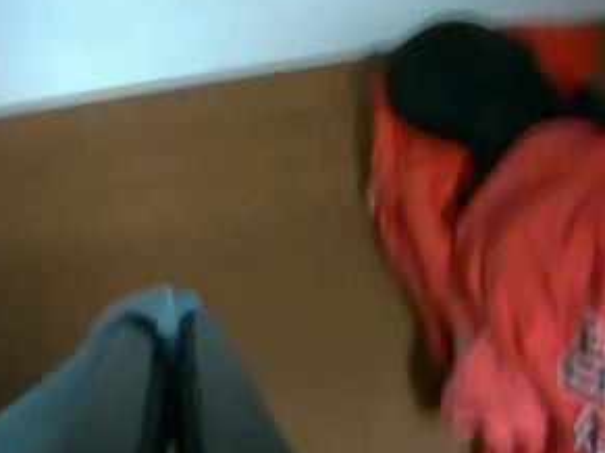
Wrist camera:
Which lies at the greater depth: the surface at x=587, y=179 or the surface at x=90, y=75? The surface at x=90, y=75.
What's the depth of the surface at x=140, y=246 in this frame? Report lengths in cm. 60.9 centimeters.
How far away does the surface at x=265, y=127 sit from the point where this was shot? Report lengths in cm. 66.0 centimeters.
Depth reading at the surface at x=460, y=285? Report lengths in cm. 55.5 centimeters.
